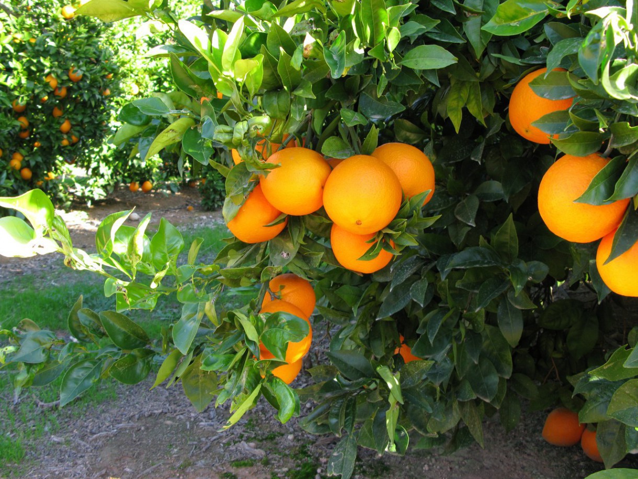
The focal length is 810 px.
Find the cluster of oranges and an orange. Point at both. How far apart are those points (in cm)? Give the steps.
Cluster of oranges: at (572, 189), depth ~ 76.7 cm
Orange: at (568, 191), depth ~ 77.0 cm
Difference across the image ~ 0.4 cm
Depth difference = 77.0 - 76.7 = 0.3 cm
Distance = sqrt(difference across the image**2 + depth difference**2) = sqrt(0.4**2 + 0.3**2) = 0.5 cm
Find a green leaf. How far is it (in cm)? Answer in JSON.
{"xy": [428, 57], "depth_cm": 82.2}
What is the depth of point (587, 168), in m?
0.767
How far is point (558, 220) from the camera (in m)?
0.781
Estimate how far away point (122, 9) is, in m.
0.888
